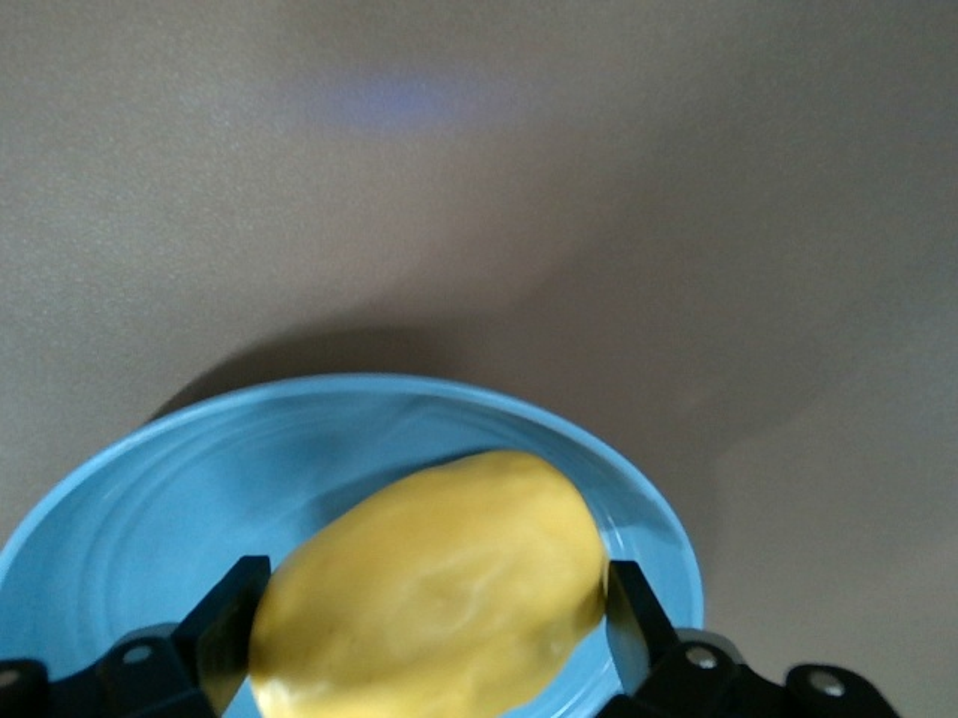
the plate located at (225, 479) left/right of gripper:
left
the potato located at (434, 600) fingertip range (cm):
3.7
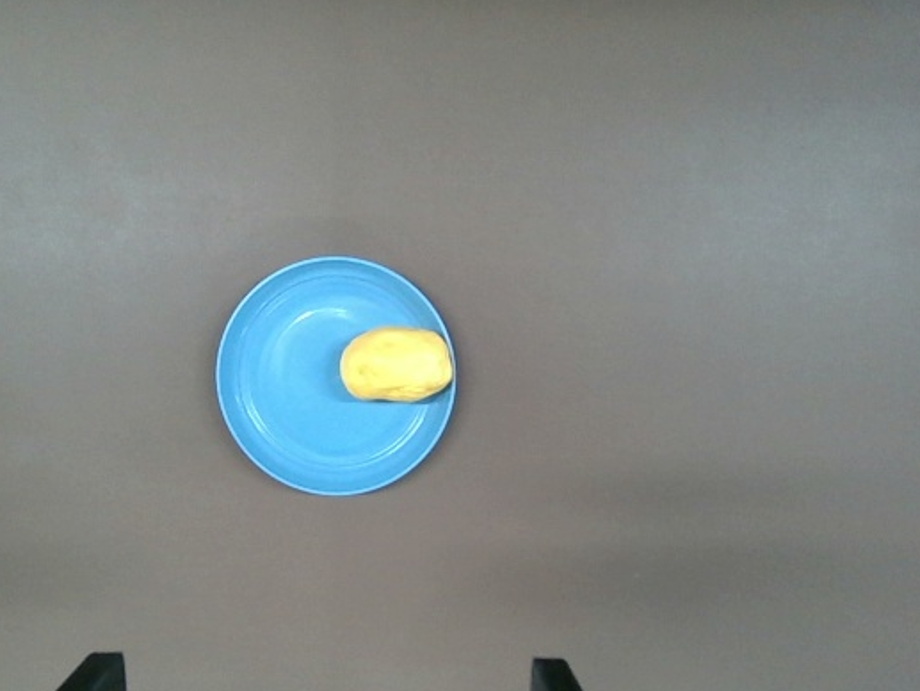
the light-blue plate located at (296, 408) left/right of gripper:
left
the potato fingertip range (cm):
40.0
